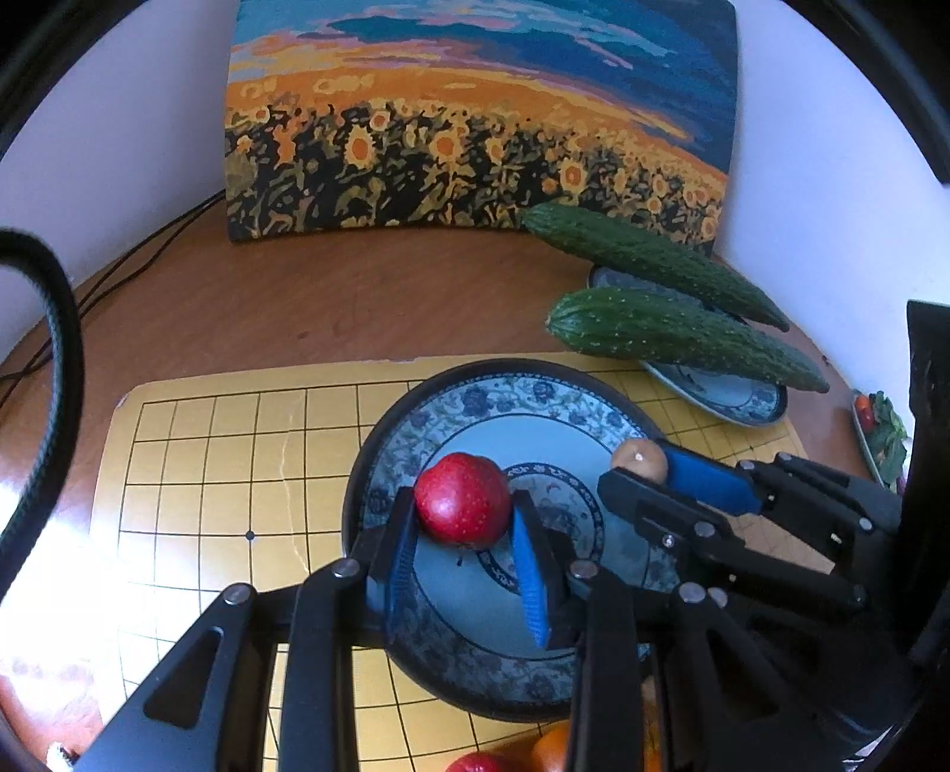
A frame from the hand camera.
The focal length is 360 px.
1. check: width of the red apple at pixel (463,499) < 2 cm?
no
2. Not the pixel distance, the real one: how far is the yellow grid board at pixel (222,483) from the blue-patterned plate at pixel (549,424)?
about 14.6 cm
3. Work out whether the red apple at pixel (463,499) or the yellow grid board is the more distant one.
the yellow grid board
